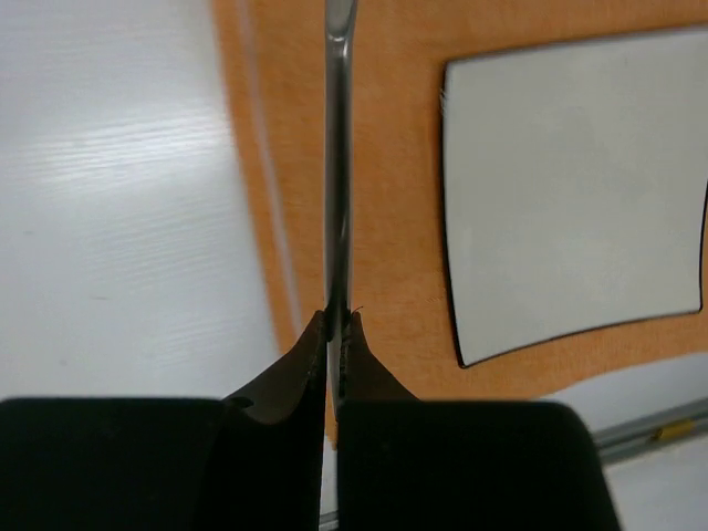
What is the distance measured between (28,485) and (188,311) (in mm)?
286

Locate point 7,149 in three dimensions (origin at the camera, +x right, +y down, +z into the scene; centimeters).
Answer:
(-20.0, -6.9, 24.8)

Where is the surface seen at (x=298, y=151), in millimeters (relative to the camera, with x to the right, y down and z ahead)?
(-34, -73, 268)

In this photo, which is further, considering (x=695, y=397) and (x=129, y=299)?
(x=695, y=397)

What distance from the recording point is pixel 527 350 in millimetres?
351

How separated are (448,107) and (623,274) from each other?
0.650ft

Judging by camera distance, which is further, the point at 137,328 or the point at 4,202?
the point at 137,328

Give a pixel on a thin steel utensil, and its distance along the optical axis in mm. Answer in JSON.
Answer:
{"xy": [337, 166], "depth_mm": 273}

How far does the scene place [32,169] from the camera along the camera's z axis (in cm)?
25.4

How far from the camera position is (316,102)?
0.261 meters

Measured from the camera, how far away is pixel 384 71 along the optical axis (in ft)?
0.864

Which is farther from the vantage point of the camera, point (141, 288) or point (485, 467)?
point (141, 288)

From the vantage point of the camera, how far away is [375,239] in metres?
0.295

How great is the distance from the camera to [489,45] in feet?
0.896

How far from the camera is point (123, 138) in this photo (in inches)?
10.14

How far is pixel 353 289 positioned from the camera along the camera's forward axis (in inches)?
11.98

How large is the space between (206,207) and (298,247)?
0.211 ft

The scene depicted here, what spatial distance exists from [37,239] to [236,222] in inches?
4.78
